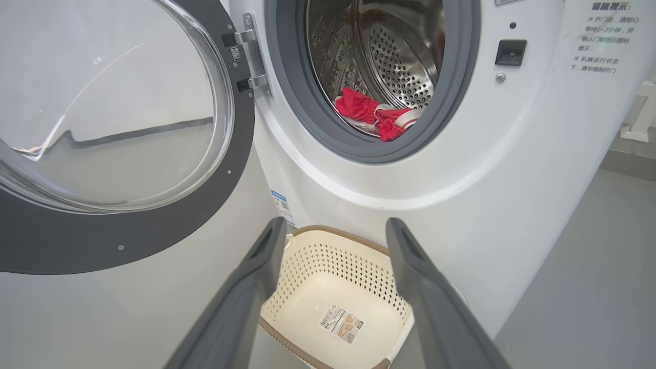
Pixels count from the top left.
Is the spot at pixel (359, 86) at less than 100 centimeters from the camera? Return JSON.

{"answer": true}

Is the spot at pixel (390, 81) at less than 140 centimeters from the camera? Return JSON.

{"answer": true}

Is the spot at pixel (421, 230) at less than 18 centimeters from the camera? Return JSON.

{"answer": false}

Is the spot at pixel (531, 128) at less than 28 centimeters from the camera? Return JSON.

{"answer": true}

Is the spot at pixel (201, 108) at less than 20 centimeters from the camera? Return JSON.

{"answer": false}

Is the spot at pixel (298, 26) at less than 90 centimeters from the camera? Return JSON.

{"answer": true}

